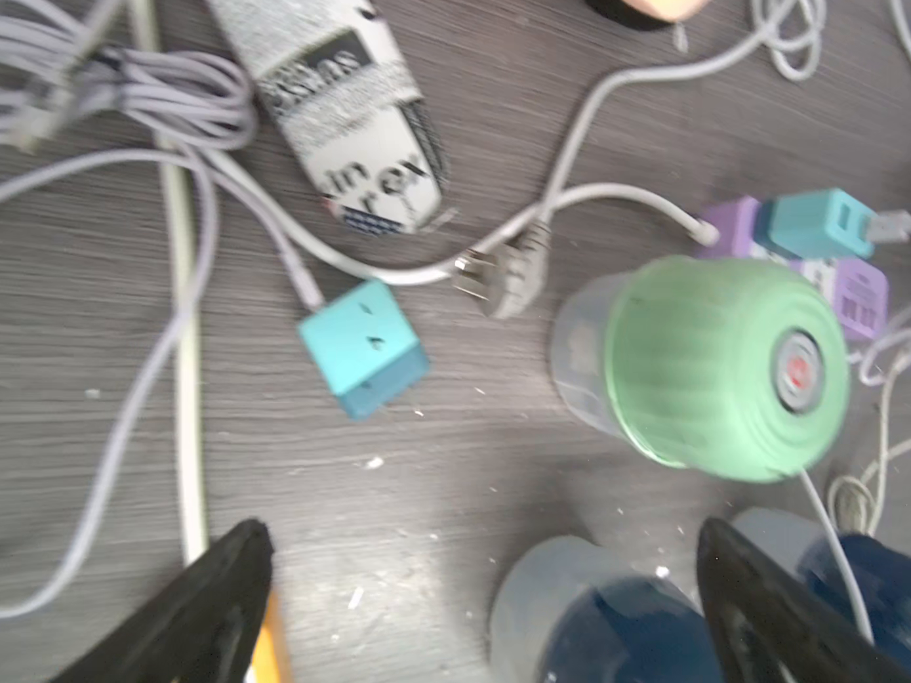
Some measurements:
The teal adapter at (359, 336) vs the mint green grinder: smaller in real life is the teal adapter.
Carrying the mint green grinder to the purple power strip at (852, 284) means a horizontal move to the right in the frame.
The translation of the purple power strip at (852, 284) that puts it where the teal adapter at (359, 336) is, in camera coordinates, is 0.314 m left, 0.024 m down and 0.127 m back.
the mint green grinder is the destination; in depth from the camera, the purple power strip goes closer
